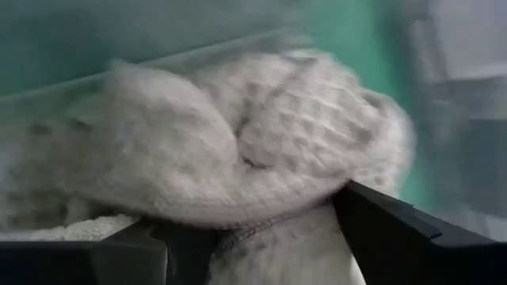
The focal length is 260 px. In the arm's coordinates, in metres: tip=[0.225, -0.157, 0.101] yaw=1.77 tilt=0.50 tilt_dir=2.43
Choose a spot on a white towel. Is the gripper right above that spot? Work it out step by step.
White towel: at (238, 159)
Spot straight below the gripper: (281, 187)
Gap right in the picture ≈ -0.025 m
Gap up in the picture ≈ 0.014 m
Picture right, in the arm's axes = (cos(yaw), sin(yaw)) = (cos(1.77), sin(1.77)) = (-0.198, 0.980)
Picture up, in the arm's axes = (-sin(yaw), cos(yaw)) = (-0.980, -0.198)
Move = gap right × picture right + gap up × picture up = -0.025 × (-0.198, 0.980) + 0.014 × (-0.980, -0.198) = (-0.009, -0.027) m
Target = tip + move = (0.225, -0.157) + (-0.009, -0.027) = (0.216, -0.184) m
Distance to move = √((-0.009)² + (-0.027)²) = 0.028 m
Lined up (within 0.02 m)? 0.028 ≥ 0.02, so no
